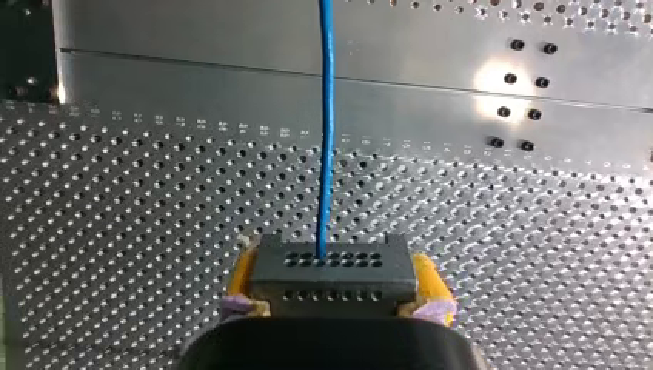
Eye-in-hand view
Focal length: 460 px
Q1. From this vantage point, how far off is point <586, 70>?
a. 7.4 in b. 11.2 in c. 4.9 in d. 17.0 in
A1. d

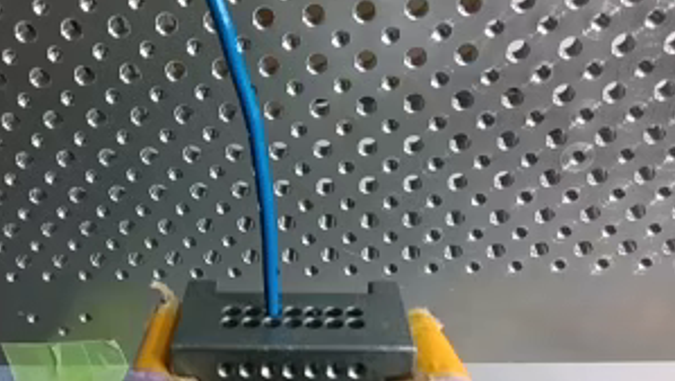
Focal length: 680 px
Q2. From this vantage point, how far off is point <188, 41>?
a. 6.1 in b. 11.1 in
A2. b

